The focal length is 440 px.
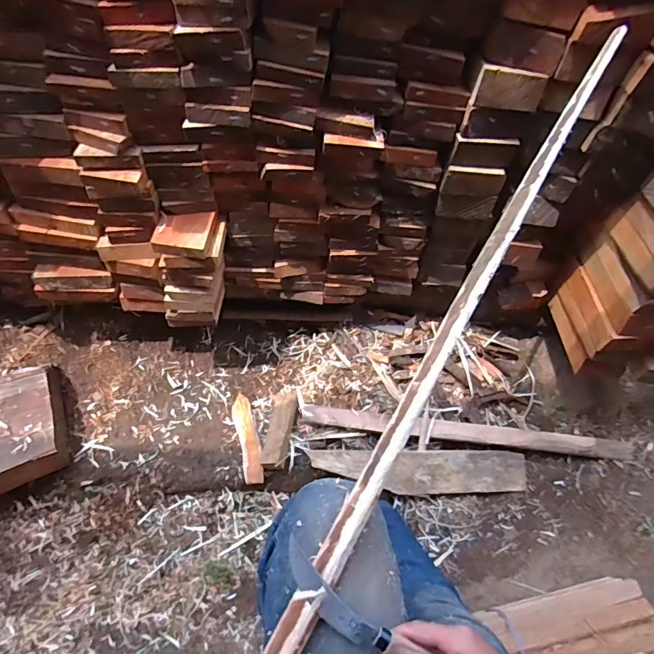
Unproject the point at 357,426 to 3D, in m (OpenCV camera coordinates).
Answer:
(0.084, 0.277, 1.212)

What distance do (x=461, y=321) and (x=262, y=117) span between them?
0.588 metres

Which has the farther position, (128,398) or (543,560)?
(128,398)

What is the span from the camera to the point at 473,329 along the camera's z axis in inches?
54.94

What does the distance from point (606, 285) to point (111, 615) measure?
4.547 ft

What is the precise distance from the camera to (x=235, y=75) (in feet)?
2.556

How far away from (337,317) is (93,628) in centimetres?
97.8

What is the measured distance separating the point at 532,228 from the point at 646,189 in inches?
8.91

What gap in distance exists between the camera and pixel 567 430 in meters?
1.326

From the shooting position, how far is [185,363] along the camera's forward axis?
1328mm

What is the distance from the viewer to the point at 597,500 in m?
1.211

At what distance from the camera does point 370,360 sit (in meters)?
1.304

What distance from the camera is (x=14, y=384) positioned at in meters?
1.148

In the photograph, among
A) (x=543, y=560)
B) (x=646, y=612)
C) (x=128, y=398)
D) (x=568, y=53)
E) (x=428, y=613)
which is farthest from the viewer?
(x=128, y=398)

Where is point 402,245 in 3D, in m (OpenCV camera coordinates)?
(0.190, -0.206, 1.101)

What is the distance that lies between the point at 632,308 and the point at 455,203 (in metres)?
0.447

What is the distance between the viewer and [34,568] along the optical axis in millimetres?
1074

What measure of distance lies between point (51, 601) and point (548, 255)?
1468 millimetres

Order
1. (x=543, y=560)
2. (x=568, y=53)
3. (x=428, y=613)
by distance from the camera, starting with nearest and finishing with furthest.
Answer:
(x=428, y=613) < (x=568, y=53) < (x=543, y=560)

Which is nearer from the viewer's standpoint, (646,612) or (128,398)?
(646,612)

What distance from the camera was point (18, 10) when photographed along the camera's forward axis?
73.5 cm

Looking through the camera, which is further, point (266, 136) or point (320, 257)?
point (320, 257)

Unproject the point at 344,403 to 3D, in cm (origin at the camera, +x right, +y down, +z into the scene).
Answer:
(5.1, 22.4, 127.0)
